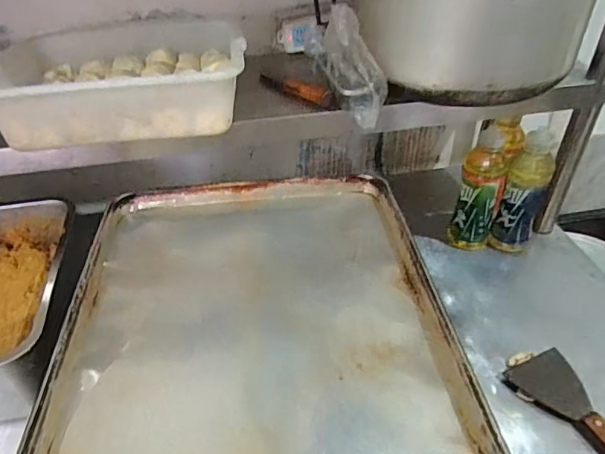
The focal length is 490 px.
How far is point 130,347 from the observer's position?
50.8 centimetres

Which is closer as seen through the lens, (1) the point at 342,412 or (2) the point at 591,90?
(1) the point at 342,412

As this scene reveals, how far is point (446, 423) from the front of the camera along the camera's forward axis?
1.455ft

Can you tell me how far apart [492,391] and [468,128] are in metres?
0.650

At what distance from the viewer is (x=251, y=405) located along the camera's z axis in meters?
0.463

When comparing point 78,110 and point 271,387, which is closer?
point 271,387

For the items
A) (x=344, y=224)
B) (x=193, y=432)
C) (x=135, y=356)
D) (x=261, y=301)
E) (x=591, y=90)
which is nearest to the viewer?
(x=193, y=432)

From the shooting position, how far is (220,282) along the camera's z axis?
585 millimetres

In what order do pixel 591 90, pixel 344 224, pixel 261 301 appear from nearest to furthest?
pixel 261 301, pixel 344 224, pixel 591 90

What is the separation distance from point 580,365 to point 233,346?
512 mm

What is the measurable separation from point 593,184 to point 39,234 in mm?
1290

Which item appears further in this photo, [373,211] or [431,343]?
[373,211]

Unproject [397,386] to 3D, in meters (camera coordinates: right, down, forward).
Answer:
(0.090, 0.153, 0.474)

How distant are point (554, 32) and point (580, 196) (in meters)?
0.741

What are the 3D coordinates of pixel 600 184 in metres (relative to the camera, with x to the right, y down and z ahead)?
(0.753, -0.107, 1.293)

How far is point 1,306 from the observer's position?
74.3 cm

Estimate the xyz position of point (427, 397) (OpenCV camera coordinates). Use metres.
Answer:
(0.116, 0.160, 0.464)

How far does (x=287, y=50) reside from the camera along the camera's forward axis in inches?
35.17

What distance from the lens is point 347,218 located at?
0.700 m

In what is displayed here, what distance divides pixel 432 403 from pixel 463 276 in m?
0.442

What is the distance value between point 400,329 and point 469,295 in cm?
33.6

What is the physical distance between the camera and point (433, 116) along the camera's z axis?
3.609 feet

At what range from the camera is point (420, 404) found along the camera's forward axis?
1.500 ft
